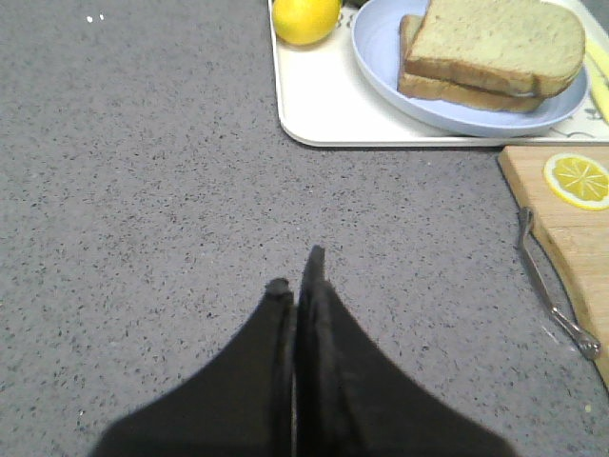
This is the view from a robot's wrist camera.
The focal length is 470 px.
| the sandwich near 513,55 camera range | 0.40 m |
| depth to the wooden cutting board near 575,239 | 0.34 m |
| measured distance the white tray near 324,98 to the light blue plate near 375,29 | 0.13 m |
